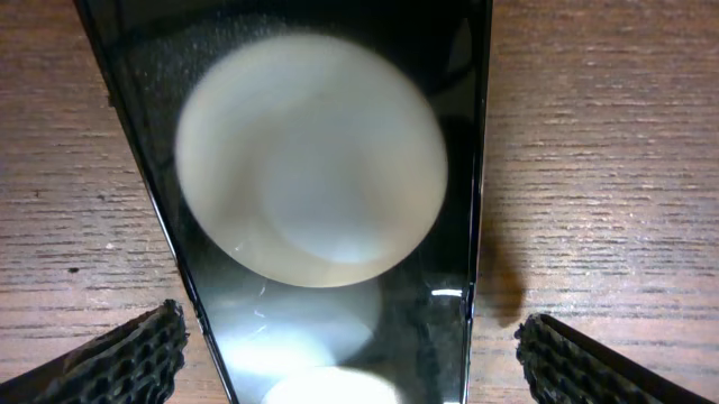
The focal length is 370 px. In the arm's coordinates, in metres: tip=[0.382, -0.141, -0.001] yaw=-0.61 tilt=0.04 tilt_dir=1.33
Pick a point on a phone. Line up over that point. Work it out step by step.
Phone: at (371, 337)
Spot straight below the gripper: (357, 317)
Offset right in the image ≈ 0.004 m
Offset up in the image ≈ -0.007 m
Image right, in the arm's axes = (cos(yaw), sin(yaw)) = (cos(-0.61), sin(-0.61)) = (0.820, -0.573)
Image up, in the arm's axes = (-sin(yaw), cos(yaw)) = (0.573, 0.820)
Move = offset right · image right + offset up · image up = 0.004 · (0.820, -0.573) + (-0.007) · (0.573, 0.820) = (-0.001, -0.008) m
Goal = tip + move = (0.382, -0.141) + (-0.001, -0.008) = (0.381, -0.149) m
Distance to move = √((-0.001)² + (-0.008)²) = 0.008 m
Lined up to begin with (within 0.02 m)? 0.008 < 0.02, so yes
